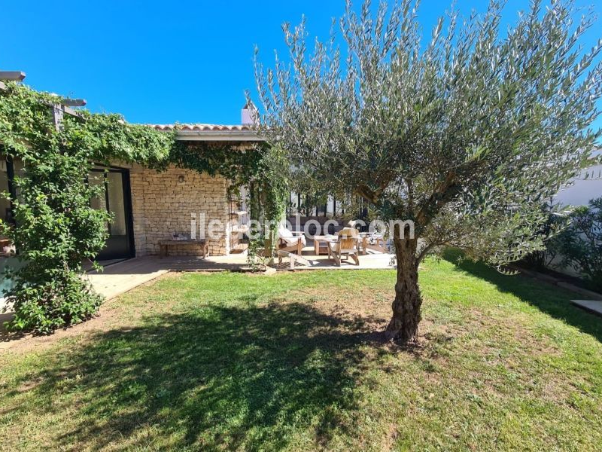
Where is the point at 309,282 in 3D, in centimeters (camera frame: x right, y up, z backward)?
(21, -133, -651)

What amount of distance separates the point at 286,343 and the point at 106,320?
304cm

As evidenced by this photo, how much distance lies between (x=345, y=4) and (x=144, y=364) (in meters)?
4.66

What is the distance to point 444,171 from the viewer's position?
2.77m

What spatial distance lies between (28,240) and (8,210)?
11.6 ft

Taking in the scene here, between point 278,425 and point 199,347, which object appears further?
point 199,347

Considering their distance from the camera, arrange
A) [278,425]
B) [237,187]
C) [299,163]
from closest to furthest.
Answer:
1. [278,425]
2. [299,163]
3. [237,187]

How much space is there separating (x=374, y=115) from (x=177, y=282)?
5.80m

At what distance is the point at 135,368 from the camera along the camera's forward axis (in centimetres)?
313

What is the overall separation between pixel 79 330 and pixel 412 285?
487 centimetres

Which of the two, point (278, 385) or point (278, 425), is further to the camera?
point (278, 385)

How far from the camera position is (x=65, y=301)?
13.6 feet

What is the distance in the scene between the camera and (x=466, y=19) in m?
2.71

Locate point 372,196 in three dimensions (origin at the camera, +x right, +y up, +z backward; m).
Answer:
(0.86, 0.36, -3.27)

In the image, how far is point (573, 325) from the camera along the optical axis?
13.8ft

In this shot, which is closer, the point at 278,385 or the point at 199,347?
the point at 278,385

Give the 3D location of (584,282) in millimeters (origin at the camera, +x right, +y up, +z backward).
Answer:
(6123, -1225, -5861)

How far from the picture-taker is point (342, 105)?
9.80ft

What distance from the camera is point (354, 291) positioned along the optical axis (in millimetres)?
5836

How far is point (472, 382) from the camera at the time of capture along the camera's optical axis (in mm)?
2880

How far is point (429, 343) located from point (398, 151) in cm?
260

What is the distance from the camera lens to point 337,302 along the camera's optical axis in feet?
17.1

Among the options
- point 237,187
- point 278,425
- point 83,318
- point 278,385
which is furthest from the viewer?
point 237,187
